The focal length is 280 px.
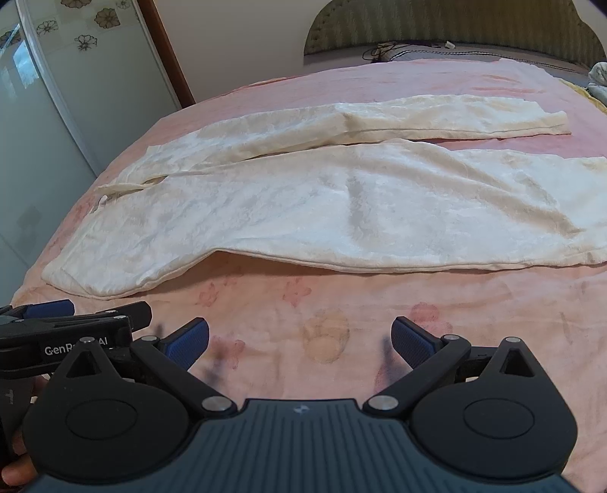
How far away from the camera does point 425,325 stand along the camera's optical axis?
0.17 meters

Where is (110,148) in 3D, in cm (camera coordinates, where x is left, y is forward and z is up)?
(80.1, 92.7, 45.1)

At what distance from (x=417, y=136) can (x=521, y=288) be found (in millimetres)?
227

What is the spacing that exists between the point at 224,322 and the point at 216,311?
0.61 inches

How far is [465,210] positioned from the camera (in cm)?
22.0

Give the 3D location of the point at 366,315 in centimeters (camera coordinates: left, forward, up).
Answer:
(-4.1, 18.2, -3.9)

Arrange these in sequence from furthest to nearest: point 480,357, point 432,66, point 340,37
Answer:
1. point 340,37
2. point 432,66
3. point 480,357

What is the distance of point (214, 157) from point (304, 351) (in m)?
0.31

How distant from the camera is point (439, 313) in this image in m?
0.17

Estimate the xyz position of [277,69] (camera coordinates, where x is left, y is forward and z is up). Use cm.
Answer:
(14.1, 127.1, 98.4)

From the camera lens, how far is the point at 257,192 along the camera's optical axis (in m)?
0.31

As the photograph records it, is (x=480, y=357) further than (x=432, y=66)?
No

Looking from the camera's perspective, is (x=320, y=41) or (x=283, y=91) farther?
(x=320, y=41)

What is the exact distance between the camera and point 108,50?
808mm

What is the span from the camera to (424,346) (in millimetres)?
100

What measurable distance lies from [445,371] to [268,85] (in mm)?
812

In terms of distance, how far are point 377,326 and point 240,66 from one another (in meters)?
1.58

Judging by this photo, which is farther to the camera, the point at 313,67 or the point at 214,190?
the point at 313,67

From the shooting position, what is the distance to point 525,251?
171 mm

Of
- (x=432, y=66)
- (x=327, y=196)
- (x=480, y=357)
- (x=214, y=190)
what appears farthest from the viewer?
(x=432, y=66)

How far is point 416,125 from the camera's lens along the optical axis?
0.30 m

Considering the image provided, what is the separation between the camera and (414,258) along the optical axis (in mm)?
196

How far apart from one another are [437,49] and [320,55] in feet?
1.92
